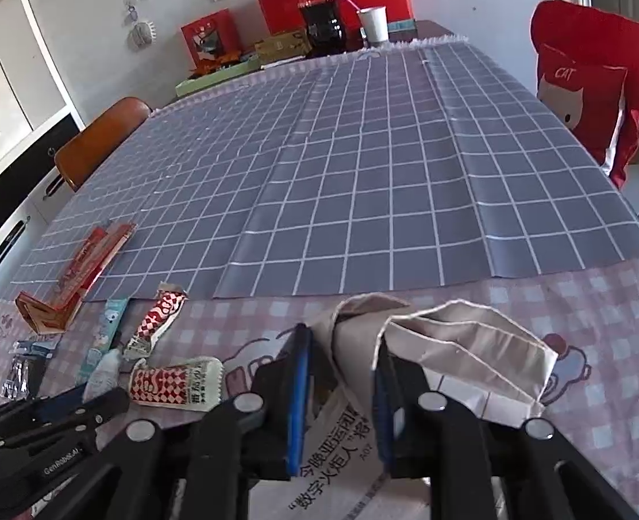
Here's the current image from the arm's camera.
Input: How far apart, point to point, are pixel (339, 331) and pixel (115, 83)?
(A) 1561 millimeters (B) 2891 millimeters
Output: A
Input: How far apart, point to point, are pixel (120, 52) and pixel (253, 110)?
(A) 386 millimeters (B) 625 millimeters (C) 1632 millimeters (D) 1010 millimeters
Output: D
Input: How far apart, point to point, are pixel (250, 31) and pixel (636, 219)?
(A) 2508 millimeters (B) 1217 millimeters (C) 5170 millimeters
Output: B
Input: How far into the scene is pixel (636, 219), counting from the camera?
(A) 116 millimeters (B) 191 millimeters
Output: B
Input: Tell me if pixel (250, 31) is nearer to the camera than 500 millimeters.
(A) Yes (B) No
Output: B
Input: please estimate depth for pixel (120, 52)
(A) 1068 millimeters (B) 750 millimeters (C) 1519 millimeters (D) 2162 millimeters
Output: A
